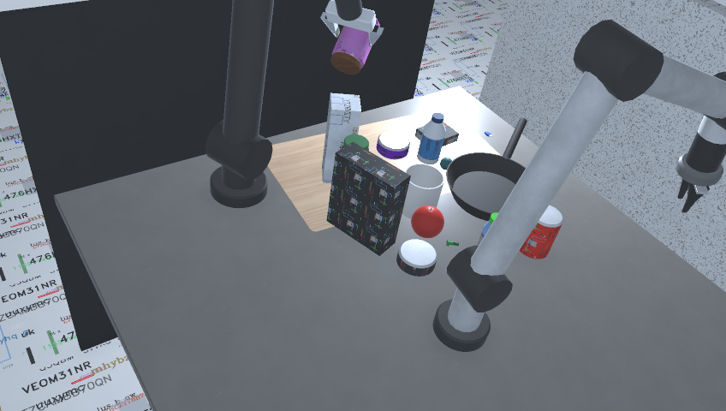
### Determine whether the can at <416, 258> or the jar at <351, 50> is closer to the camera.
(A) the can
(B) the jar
(A)

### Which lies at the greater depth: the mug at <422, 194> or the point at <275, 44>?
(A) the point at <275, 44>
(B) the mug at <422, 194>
(A)

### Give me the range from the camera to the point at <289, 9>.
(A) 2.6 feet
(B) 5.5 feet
(B)

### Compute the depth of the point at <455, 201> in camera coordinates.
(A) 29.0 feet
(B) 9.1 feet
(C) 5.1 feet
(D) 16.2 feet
(C)

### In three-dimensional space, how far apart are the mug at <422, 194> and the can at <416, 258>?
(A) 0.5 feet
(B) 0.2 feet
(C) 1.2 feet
(A)

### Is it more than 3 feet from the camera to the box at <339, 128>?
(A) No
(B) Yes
(B)

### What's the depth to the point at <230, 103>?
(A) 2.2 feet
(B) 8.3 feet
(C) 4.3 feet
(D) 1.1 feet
(C)

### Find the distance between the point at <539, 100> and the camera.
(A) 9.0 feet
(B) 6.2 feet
(B)

